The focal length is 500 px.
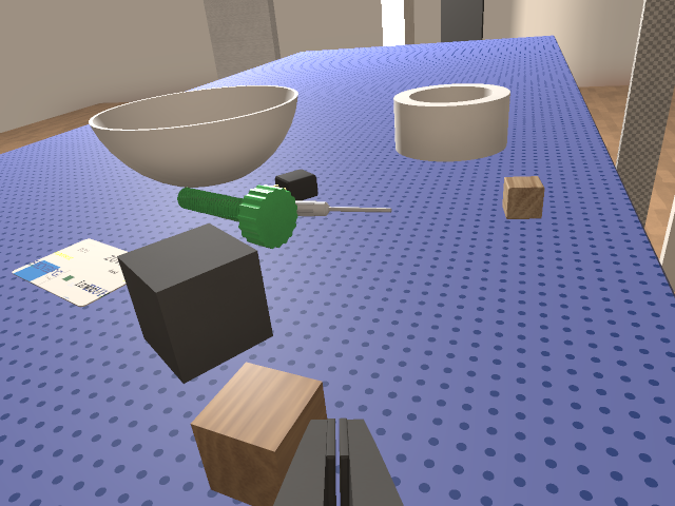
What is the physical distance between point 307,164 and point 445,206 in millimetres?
164

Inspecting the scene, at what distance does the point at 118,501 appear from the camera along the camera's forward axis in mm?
162

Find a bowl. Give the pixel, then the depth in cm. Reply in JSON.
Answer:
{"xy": [200, 143], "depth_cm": 37.7}

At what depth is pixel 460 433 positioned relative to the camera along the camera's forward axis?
6.83 inches

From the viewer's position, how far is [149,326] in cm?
22.1

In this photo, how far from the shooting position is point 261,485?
0.148 metres

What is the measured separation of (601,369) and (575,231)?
0.416 ft

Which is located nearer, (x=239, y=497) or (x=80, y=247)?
(x=239, y=497)

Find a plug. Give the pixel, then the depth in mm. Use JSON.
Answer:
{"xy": [299, 183], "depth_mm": 377}

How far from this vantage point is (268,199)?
0.982ft

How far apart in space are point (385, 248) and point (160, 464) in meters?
0.176

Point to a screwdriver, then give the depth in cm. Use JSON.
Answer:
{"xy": [325, 209], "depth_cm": 34.9}

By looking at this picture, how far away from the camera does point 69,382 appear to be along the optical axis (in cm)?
21.8

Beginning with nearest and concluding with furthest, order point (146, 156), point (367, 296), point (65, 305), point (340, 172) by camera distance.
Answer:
1. point (367, 296)
2. point (65, 305)
3. point (146, 156)
4. point (340, 172)

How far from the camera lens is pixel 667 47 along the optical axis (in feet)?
5.187

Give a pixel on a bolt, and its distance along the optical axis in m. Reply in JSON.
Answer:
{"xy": [256, 215], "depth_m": 0.295}

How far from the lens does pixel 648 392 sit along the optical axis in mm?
183

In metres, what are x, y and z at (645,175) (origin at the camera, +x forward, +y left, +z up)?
(1.770, -1.094, 0.275)

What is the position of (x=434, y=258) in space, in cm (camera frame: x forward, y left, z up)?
(28.6, -5.5, -0.3)

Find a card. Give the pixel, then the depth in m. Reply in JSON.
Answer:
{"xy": [77, 272], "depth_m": 0.310}

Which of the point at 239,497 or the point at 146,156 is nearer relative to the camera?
the point at 239,497

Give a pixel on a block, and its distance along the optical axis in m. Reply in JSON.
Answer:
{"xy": [255, 431], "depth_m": 0.144}

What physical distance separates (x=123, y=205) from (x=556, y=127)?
419 mm
